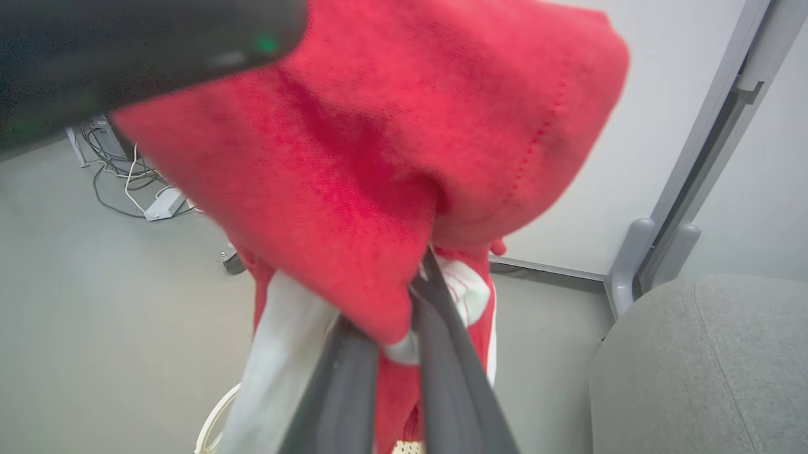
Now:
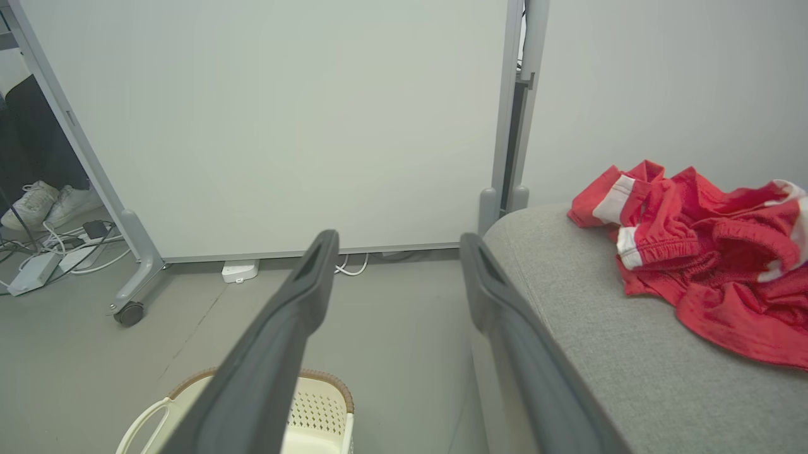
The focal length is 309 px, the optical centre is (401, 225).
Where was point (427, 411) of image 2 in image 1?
out of view
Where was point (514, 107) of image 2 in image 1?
[716, 123]
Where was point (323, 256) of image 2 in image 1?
on the gripper
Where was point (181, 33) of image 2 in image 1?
out of view
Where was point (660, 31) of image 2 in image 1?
out of view
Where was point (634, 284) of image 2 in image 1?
out of view
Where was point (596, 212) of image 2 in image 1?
out of view
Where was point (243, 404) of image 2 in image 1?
on the gripper
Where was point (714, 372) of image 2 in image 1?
out of view
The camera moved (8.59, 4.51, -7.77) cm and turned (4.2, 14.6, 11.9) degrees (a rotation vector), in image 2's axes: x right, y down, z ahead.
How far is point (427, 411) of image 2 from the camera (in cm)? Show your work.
Same point in image 1: out of view, so can't triangulate
Depth ≈ 56.8 cm
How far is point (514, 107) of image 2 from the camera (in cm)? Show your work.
Same point in image 1: (716, 123)
Lens distortion: too large to triangulate
Depth ≈ 67.7 cm
